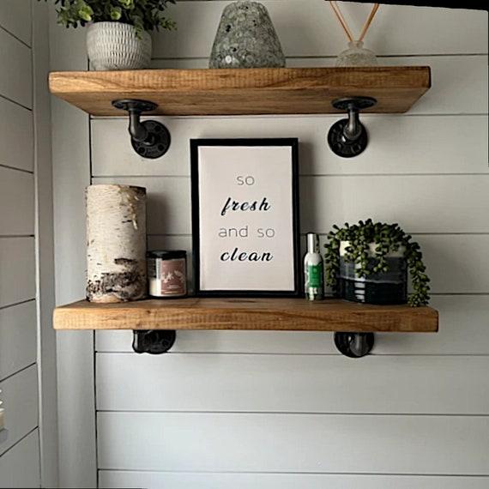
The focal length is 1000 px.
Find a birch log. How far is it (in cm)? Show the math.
Location: (116, 243)
Edge pixels: (116, 185), (116, 301)
Span in the image = 301 − 185 = 116 px
Actual span ≈ 21.4 cm
Depth = focal length × actual span ÷ span in the image = 1000 × 21.4 ÷ 116 = 184.5 cm
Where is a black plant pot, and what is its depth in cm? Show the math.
Location: (374, 282)
Edge pixels: (338, 283), (407, 282)
Span in the image = √((407 − 338)² + (283 − 282)²) = 69 px
Actual span ≈ 12.4 cm
Depth = focal length × actual span ÷ span in the image = 1000 × 12.4 ÷ 69 = 179.7 cm
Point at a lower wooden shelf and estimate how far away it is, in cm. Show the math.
Location: (246, 316)
Edge pixels: (56, 313), (437, 318)
Span in the image = √((437 − 56)² + (318 − 313)²) = 381 px
Actual span ≈ 67.3 cm
Depth = focal length × actual span ÷ span in the image = 1000 × 67.3 ÷ 381 = 176.6 cm
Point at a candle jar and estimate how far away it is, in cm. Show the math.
Location: (167, 274)
Edge pixels: (166, 250), (169, 298)
Span in the image = √((169 − 166)² + (298 − 250)²) = 48 px
Actual span ≈ 8.9 cm
Depth = focal length × actual span ÷ span in the image = 1000 × 8.9 ÷ 48 = 185.4 cm
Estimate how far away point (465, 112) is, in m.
1.964
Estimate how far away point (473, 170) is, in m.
1.962
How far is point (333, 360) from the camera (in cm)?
198.2
